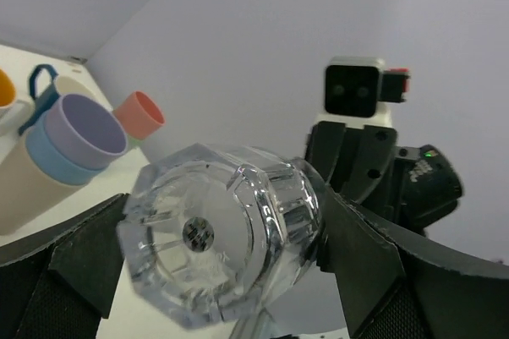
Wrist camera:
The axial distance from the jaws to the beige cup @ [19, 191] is 5.1 inches.
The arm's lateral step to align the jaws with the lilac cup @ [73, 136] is 6.2 inches to the left.
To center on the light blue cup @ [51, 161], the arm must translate left.
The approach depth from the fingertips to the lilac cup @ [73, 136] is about 6.0 inches.
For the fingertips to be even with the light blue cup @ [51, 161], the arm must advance 5.6 inches.
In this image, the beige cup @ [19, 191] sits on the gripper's left.
